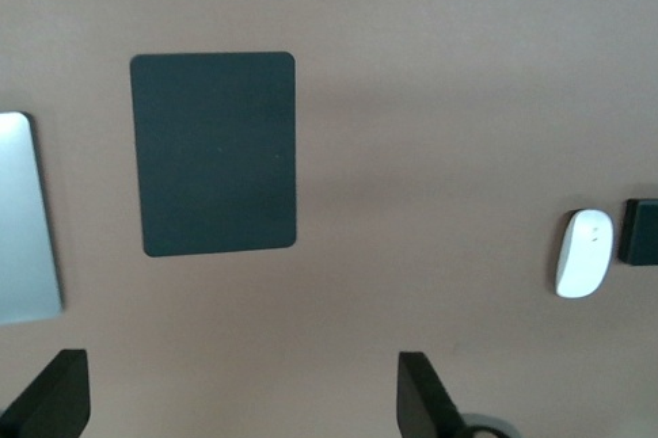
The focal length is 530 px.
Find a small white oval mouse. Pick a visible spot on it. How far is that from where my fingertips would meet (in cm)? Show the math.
Where the fingertips would meet: pixel (242, 379), depth ~ 16.4 cm
Small white oval mouse: pixel (586, 250), depth ~ 62.1 cm
Forward = object depth - fingertip depth = 62.1 - 16.4 = 45.7 cm
Right of the fingertips ~ 38.1 cm
Down from the fingertips ~ 2.0 cm
Distance = sqrt(forward**2 + right**2 + down**2) = sqrt(45.7**2 + 38.1**2 + 2.0**2) = 59.5 cm
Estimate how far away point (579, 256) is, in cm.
62.3
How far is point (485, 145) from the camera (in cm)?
59.6
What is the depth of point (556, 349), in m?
0.68
